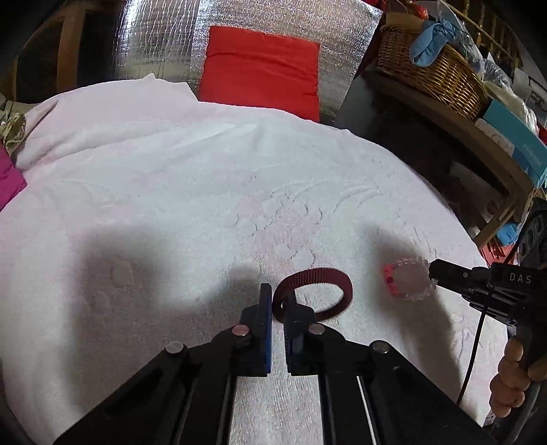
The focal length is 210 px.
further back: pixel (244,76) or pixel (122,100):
Pixel (244,76).
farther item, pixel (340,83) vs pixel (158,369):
Pixel (340,83).
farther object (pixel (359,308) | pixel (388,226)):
Pixel (388,226).
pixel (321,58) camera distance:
60.1 centimetres.
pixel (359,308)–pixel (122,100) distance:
49.7 centimetres.
